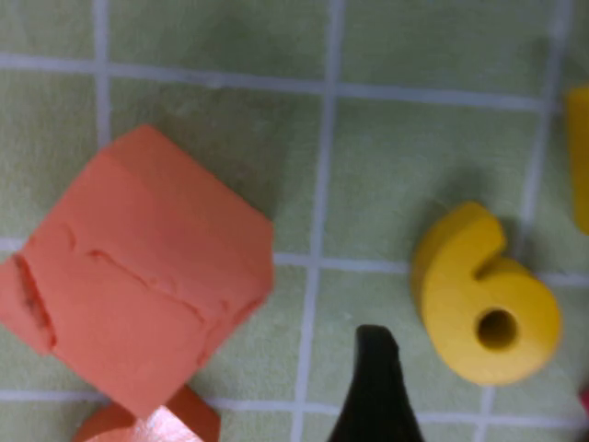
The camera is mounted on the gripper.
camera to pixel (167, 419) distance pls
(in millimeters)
approx. 125 millimeters
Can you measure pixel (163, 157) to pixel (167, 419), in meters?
approx. 0.059 meters
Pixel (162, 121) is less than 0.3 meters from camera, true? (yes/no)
yes
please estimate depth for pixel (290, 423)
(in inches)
approx. 5.6 inches
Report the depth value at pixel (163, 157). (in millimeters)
approx. 104 millimeters
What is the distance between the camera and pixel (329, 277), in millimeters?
approx. 131 millimeters
